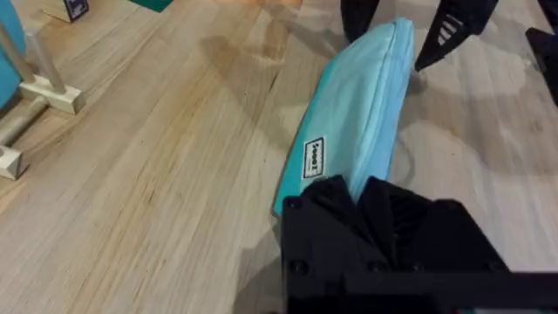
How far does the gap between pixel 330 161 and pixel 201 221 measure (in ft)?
0.347

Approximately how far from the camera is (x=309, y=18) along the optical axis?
0.422 m

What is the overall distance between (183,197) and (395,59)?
7.45 inches

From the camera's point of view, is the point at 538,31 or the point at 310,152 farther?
the point at 538,31

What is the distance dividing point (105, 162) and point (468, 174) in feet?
1.123

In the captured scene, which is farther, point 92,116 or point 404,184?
point 404,184

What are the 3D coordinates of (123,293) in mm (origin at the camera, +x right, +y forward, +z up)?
(-97, 200, -84)

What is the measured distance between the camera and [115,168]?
9.64 inches

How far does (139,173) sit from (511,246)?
332 millimetres

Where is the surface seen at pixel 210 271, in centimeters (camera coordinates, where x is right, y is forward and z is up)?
(-4.6, 21.9, -7.7)

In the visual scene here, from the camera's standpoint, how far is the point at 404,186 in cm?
30.0

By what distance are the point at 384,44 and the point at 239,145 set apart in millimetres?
143

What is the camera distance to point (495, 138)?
0.371 metres

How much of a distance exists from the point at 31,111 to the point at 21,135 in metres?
0.021

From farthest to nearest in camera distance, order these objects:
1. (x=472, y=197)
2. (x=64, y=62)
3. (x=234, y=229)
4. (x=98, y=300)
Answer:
(x=472, y=197)
(x=64, y=62)
(x=234, y=229)
(x=98, y=300)

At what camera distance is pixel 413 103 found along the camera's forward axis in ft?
1.223

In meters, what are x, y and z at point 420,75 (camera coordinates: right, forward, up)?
(0.185, 0.408, 0.109)

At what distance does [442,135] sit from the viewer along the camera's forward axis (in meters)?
0.353

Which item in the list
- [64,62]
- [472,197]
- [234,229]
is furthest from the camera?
[472,197]

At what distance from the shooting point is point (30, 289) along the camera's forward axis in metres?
0.191

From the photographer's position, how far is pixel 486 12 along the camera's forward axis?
0.939ft

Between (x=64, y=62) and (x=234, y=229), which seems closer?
(x=234, y=229)

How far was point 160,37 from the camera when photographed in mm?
337
